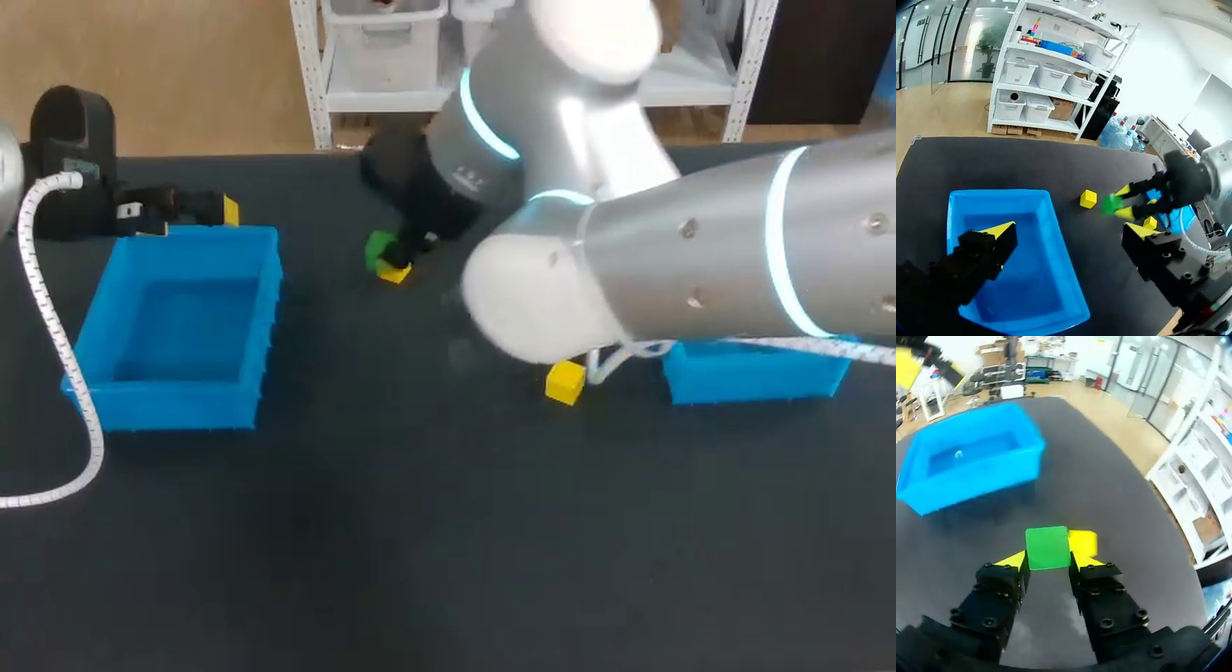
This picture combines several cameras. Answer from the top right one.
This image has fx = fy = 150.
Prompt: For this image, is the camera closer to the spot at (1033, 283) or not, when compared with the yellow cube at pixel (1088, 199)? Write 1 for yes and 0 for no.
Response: 1

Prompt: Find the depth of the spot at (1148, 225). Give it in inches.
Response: Approximately 13.8 in.

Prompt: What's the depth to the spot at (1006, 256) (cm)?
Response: I'd estimate 8.2 cm.

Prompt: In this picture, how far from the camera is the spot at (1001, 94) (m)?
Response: It's roughly 1.249 m from the lens.

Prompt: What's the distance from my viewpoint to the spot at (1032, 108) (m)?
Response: About 1.390 m from the camera.

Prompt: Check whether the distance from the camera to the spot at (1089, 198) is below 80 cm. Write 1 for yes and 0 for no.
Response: 1

